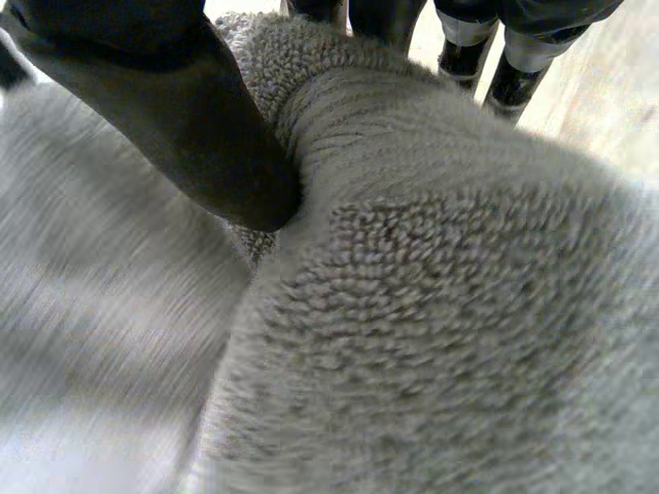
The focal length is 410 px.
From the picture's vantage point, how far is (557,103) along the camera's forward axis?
0.565m
